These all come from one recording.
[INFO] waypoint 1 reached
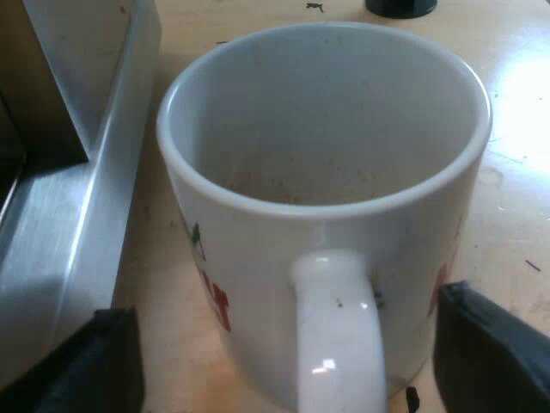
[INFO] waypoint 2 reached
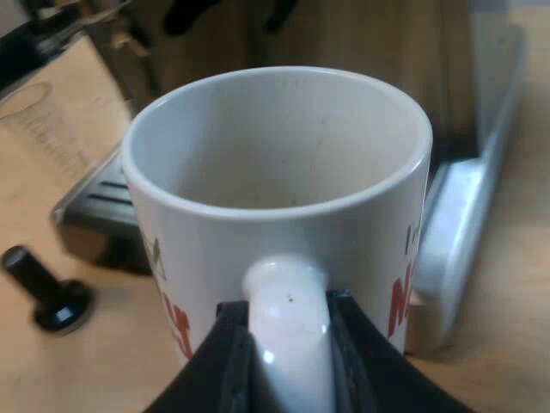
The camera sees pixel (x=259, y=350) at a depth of 3.7 in.
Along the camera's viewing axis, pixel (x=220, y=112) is 6.7 in out.
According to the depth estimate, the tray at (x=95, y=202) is 16.8 in from the camera.
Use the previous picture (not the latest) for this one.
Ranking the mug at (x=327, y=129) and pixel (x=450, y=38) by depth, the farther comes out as pixel (x=450, y=38).
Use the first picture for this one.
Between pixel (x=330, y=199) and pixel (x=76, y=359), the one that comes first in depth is pixel (x=76, y=359).
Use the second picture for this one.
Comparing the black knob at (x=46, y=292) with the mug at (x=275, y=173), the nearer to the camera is the mug.
